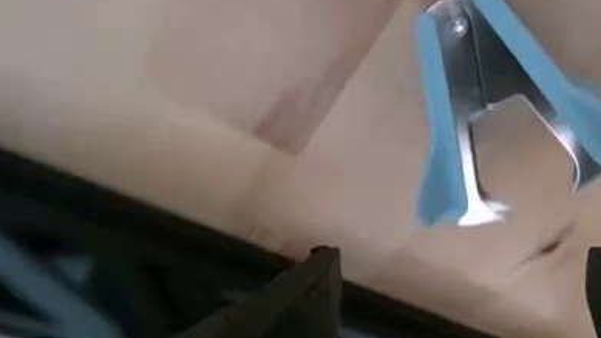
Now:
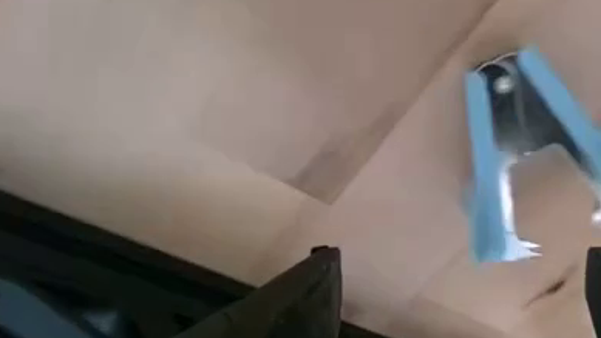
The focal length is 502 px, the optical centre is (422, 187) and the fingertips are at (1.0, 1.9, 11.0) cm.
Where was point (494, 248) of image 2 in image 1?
[453, 211]
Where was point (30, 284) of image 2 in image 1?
[4, 230]
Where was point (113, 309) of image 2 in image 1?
[87, 255]
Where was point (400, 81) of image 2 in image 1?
[351, 23]
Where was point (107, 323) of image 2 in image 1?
[82, 271]
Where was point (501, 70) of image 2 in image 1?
[454, 11]
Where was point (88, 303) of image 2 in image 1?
[62, 246]
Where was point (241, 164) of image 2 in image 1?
[201, 113]
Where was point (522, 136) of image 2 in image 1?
[484, 85]
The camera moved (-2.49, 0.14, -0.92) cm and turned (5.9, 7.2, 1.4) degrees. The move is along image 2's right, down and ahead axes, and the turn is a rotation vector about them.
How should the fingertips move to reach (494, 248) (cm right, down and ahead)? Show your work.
In image 1: (453, 211)
Lens distortion: small
With the camera's turn undone = (453, 211) rotated by (-5.9, -7.2, -1.4) degrees = (391, 263)
Disparity in x = 391 − 494 = -103 px
Pixels from centre = 391 − 422 = -31 px
Depth = (focal length × move right − pixels from centre × move ahead) ÷ disparity = (502 × (-2.49) − (-31) × (-0.92)) ÷ (-103) = (-1249.98 − 28.52) ÷ (-103) = -1278.5 ÷ (-103) = 12.4 cm
Right of the camera = (x − centre x) × depth ÷ focal length = (494 − 422) × 12.4 ÷ 502 = 1.8 cm
Down from the camera = (y − centre y) × depth ÷ focal length = (248 − 187) × 12.4 ÷ 502 = 1.5 cm
From the fingertips = (right, down, depth) − fingertips = (1.8, 1.5, 12.4) − (1.0, 1.9, 11.0) = (0.8, -0.4, 1.4) cm
Between the fingers? maybe
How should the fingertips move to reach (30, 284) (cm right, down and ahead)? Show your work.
In image 1: (4, 230)
Lens distortion: small
With the camera's turn undone = (4, 230) rotated by (-5.9, -7.2, -1.4) degrees = (-123, 304)
Disparity in x = -123 − 30 = -153 px
Pixels from centre = -123 − 422 = -545 px
Depth = (focal length × move right − pixels from centre × move ahead) ÷ disparity = (502 × (-2.49) − (-545) × (-0.92)) ÷ (-153) = (-1249.98 − 501.4) ÷ (-153) = -1751.38 ÷ (-153) = 11.4 cm
Right of the camera = (x − centre x) × depth ÷ focal length = (30 − 422) × 11.4 ÷ 502 = -8.9 cm
Down from the camera = (y − centre y) × depth ÷ focal length = (284 − 187) × 11.4 ÷ 502 = 2.2 cm
From the fingertips = (right, down, depth) − fingertips = (-8.9, 2.2, 11.4) − (1.0, 1.9, 11.0) = (-9.9, 0.3, 0.4) cm
Between the fingers? no
